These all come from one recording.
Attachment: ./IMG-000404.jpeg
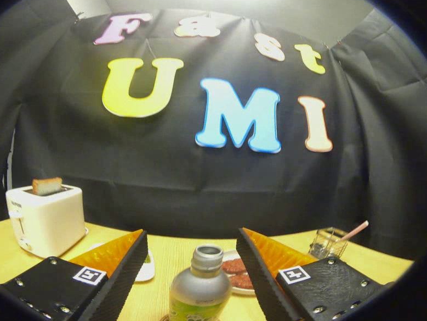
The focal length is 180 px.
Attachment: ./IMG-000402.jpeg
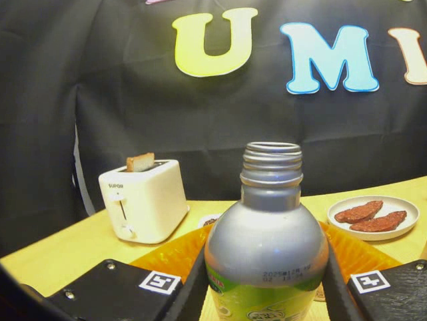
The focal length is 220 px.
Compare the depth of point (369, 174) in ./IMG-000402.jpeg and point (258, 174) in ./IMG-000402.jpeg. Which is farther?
Point (369, 174) in ./IMG-000402.jpeg.
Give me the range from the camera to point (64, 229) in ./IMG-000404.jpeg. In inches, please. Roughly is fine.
11 in.
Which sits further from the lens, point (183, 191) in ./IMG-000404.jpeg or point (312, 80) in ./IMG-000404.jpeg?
Point (312, 80) in ./IMG-000404.jpeg.
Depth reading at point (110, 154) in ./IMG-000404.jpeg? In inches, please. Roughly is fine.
21 in.
